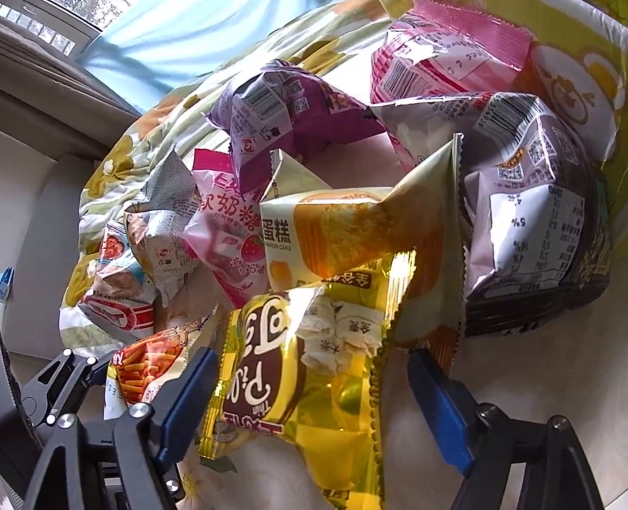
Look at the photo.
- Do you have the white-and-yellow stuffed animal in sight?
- no
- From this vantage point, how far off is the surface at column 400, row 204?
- approximately 9.3 cm
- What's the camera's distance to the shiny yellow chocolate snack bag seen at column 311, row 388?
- approximately 7.4 cm
